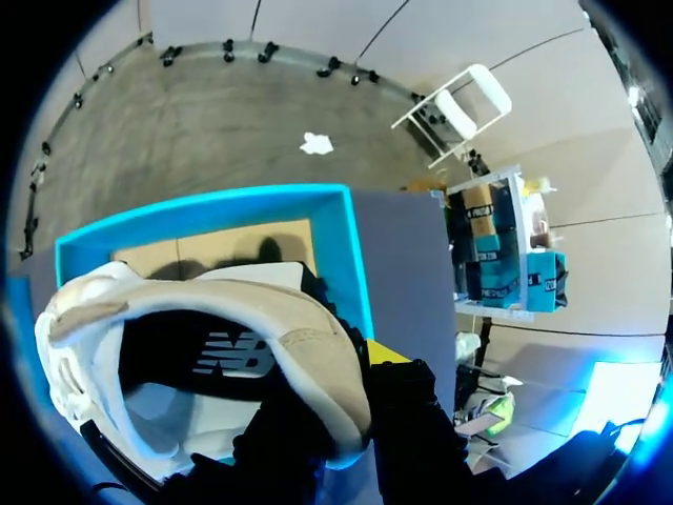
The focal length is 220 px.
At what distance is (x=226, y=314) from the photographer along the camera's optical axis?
0.231 feet

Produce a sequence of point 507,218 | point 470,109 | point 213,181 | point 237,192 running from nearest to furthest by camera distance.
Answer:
1. point 237,192
2. point 213,181
3. point 507,218
4. point 470,109

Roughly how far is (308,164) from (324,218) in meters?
1.01

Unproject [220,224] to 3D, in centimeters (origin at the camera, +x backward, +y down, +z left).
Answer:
(-25.0, -4.4, 17.1)

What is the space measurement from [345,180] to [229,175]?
25.82 inches

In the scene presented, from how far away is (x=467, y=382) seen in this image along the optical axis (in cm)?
137.7

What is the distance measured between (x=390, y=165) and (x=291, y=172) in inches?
26.72

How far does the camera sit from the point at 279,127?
42.39 inches

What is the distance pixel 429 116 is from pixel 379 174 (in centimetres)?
94.8

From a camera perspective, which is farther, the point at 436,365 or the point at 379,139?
the point at 379,139

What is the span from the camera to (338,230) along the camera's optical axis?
246 mm

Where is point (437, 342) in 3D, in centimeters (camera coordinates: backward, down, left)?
(-45.6, 19.2, -19.8)

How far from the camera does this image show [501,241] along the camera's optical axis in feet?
3.46

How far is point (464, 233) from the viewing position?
3.956ft

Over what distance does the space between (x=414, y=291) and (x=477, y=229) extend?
0.94m

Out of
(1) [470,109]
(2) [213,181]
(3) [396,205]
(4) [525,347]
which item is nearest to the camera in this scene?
(3) [396,205]

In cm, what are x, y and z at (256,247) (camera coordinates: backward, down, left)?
(-30.3, -1.6, 14.0)

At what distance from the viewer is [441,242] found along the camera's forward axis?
0.48 metres

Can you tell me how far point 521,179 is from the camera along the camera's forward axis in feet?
2.94

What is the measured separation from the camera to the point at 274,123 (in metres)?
1.07

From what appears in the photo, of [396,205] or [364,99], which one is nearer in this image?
[396,205]

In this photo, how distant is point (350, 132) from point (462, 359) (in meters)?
1.94

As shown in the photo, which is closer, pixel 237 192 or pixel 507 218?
pixel 237 192
